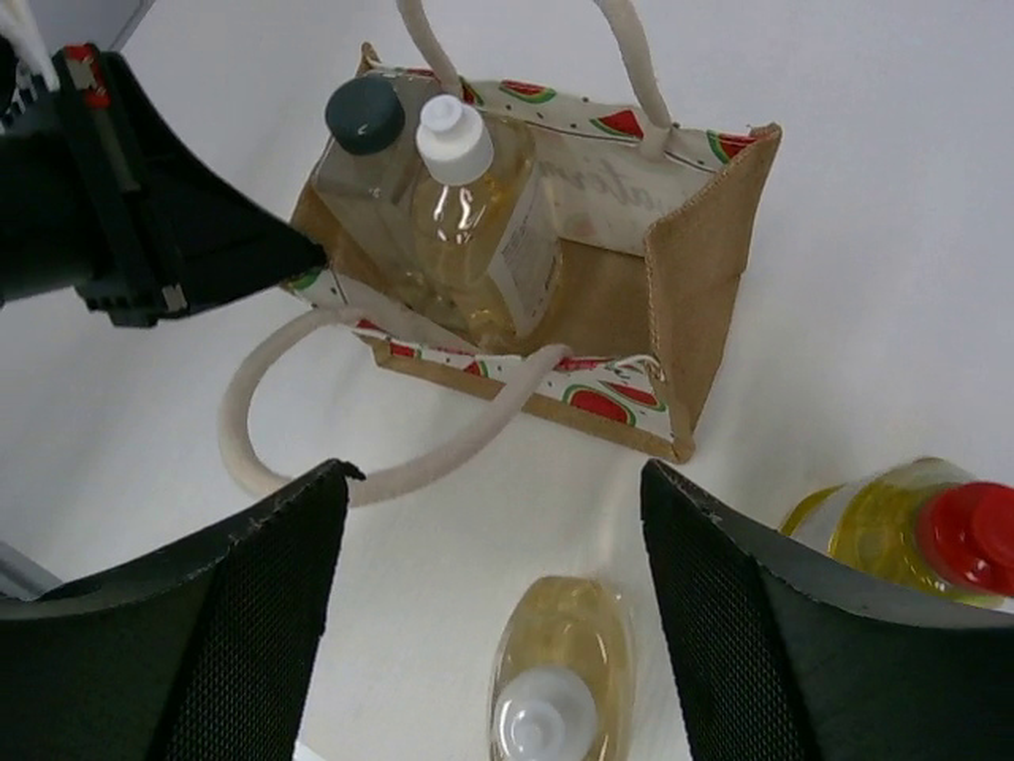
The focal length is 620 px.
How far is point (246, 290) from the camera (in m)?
0.279
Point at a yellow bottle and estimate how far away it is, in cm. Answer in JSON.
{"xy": [561, 704], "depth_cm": 18.7}
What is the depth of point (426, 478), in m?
0.208
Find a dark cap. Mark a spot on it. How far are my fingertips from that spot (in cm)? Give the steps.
Where the fingertips would meet: at (491, 470), depth ≈ 14.9 cm
Dark cap: at (365, 114), depth ≈ 28.0 cm
Ahead = object depth - fingertip depth = 28.0 - 14.9 = 13.1 cm
Right of the fingertips ≈ -6.0 cm
Down from the fingertips ≈ -14.3 cm
Distance = √(ahead² + right² + down²) = √(13.1² + (-6.0)² + (-14.3)²) = 20.3 cm
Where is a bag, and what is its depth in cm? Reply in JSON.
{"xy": [653, 197], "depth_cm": 33.2}
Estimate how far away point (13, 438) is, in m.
0.494
